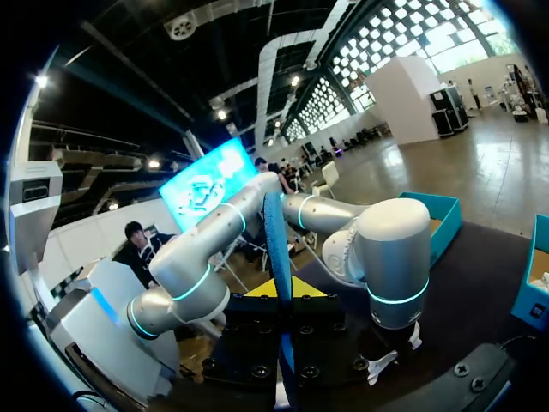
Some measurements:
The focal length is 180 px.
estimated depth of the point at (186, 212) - 6 ft
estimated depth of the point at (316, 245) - 9 ft
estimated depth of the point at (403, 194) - 3 ft
